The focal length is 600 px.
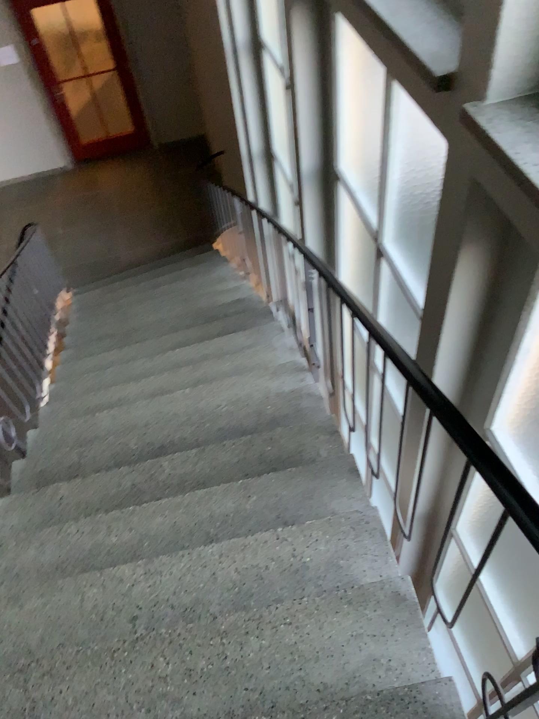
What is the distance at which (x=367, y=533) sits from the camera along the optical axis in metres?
2.09

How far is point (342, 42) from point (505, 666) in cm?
285

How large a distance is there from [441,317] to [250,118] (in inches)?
137

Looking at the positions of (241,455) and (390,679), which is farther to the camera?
(241,455)

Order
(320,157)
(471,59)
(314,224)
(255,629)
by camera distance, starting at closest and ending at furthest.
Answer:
(471,59), (255,629), (320,157), (314,224)

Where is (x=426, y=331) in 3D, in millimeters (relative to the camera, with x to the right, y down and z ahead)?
(485, -63, 1824)

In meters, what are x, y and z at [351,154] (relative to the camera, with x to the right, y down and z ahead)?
(0.42, -0.99, 2.99)

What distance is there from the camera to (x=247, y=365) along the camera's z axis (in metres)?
3.60

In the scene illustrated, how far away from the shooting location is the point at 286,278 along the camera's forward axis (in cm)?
389

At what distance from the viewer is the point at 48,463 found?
293 centimetres

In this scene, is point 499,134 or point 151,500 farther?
point 151,500

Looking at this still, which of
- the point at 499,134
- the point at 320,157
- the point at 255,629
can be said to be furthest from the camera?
the point at 320,157

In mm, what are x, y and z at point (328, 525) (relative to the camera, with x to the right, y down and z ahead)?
(219, 629, 2166)

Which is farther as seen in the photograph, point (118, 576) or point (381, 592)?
point (118, 576)

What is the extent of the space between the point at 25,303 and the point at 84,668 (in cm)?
281

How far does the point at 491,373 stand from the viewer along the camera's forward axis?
1910 millimetres

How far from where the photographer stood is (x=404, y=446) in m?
1.83

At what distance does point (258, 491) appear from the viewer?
96.8 inches

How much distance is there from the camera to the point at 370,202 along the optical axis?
2.87 metres

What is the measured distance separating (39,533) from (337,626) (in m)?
1.33

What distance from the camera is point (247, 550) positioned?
212cm

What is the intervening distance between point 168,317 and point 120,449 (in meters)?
1.89

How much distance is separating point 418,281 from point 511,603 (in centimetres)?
138
